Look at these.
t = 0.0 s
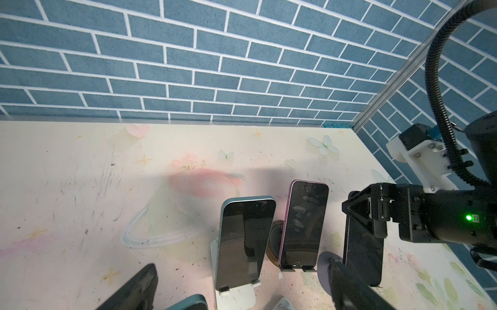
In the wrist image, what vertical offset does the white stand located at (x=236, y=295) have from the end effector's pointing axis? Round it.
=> Down: 22 centimetres.
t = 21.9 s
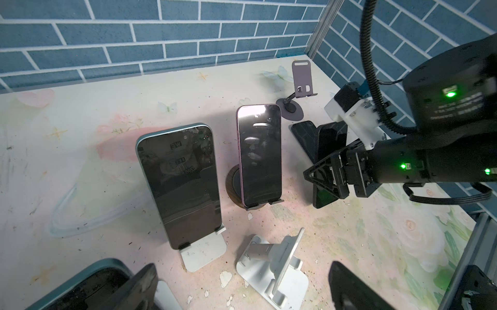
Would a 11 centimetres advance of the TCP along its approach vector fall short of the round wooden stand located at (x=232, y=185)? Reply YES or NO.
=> YES.
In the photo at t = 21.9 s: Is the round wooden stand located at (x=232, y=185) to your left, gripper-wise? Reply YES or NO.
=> YES.
